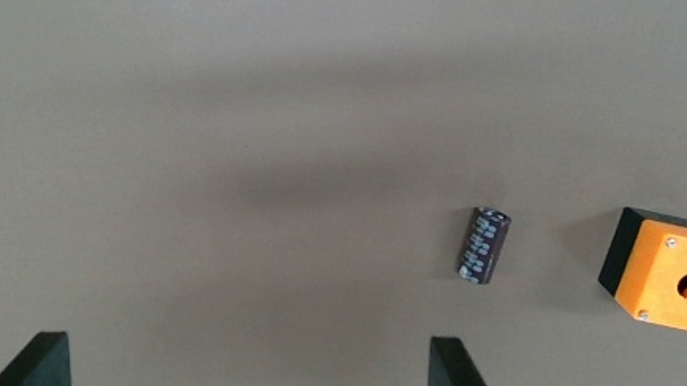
Input: Along the approach direction, how far must the gripper still advance to reach the small dark cylindrical capacitor located at x=483, y=245?
a: 138 centimeters
b: 69 centimeters
c: 275 centimeters
d: 35 centimeters
Output: d: 35 centimeters
Input: Figure out whether the small dark cylindrical capacitor located at x=483, y=245 lies left or right of the hand.
a: left
b: right
Output: b: right
